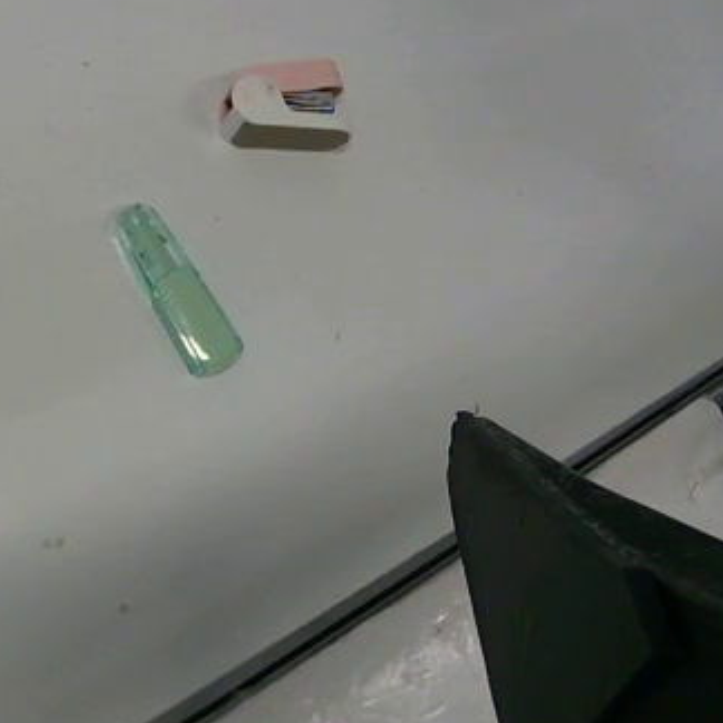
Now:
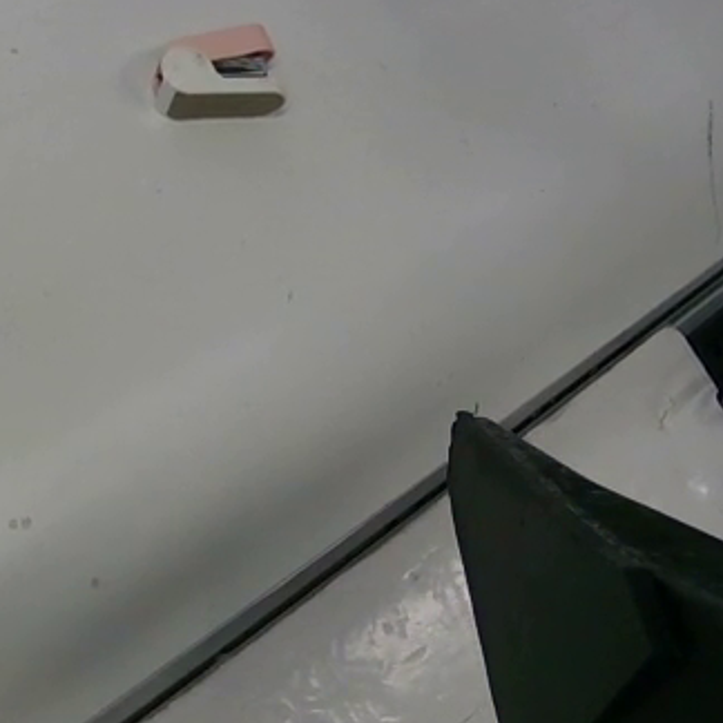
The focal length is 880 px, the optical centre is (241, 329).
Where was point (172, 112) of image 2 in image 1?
[238, 140]
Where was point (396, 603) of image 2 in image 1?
[417, 654]
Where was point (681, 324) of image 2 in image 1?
[717, 396]
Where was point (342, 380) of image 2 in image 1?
[382, 424]
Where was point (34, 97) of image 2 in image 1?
[101, 112]
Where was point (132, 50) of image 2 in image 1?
[204, 73]
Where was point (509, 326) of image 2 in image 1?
[550, 383]
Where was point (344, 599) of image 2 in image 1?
[367, 645]
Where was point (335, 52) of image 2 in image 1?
[401, 92]
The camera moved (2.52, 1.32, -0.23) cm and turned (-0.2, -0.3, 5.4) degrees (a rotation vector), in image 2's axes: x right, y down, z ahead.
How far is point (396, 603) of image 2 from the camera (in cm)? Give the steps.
Same point in image 1: (417, 654)
Lens distortion: small
Without the rotation = (417, 654) rotated by (0.2, 0.3, -5.4) degrees = (451, 633)
Shift in x = 451 - 396 = 55 px
Pixels from centre = 451 - 241 = 210 px
Depth = (focal length · move right - pixels from centre · move ahead) / shift = (880 · 2.52 - 210 · (-0.23)) / 55 = (2217.6 - (-48.3)) / 55 = 2265.9 / 55 = 41.2 cm
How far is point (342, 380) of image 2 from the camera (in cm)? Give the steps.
Same point in image 1: (382, 424)
Lens distortion: small
Without the rotation = (382, 424) rotated by (0.2, 0.3, -5.4) degrees = (395, 407)
Shift in x = 395 - 342 = 53 px
Pixels from centre = 395 - 241 = 154 px
Depth = (focal length · move right - pixels from centre · move ahead) / shift = (880 · 2.52 - 154 · (-0.23)) / 53 = (2217.6 - (-35.42)) / 53 = 2253.02 / 53 = 42.5 cm
